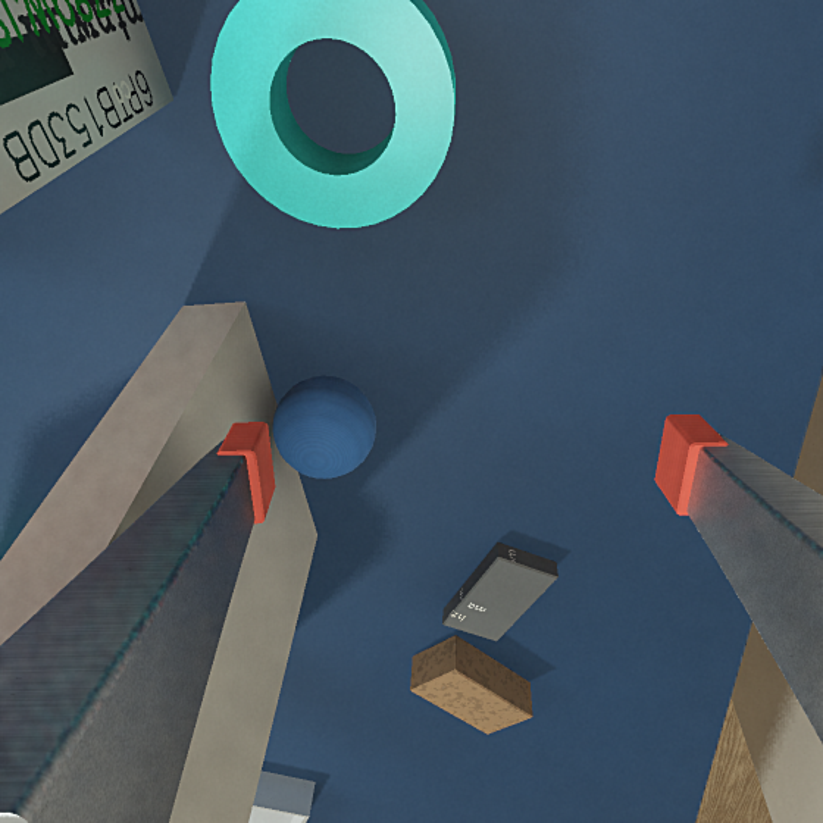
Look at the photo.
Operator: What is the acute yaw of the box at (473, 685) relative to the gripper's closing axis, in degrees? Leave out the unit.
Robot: 45
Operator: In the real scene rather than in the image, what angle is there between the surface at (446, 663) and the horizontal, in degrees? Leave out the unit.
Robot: 90
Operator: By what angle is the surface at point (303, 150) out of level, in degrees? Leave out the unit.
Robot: 90
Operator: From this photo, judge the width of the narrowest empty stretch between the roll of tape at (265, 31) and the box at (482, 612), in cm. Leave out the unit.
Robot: 16.0
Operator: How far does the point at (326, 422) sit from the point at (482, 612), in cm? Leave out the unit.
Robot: 14.5
